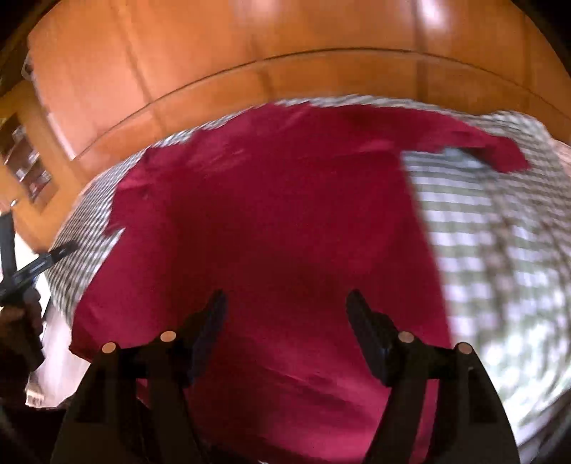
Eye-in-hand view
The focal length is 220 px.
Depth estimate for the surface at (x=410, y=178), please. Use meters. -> 0.225
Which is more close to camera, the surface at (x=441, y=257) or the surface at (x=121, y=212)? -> surface at (x=441, y=257)
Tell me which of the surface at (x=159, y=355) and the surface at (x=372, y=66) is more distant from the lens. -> surface at (x=372, y=66)
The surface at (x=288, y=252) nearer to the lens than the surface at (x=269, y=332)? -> no
